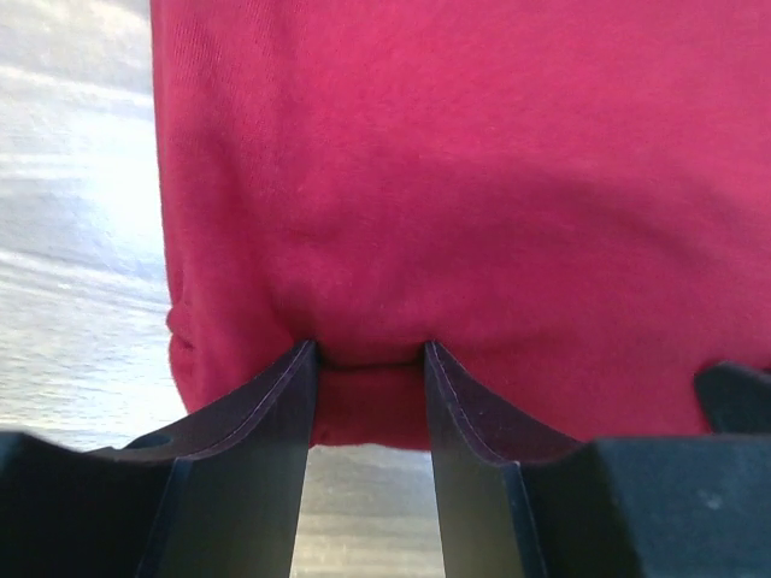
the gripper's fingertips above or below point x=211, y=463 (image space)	above
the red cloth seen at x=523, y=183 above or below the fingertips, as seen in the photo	above
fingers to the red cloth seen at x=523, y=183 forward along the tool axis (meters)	0.03
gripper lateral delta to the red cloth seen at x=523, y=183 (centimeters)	5 right
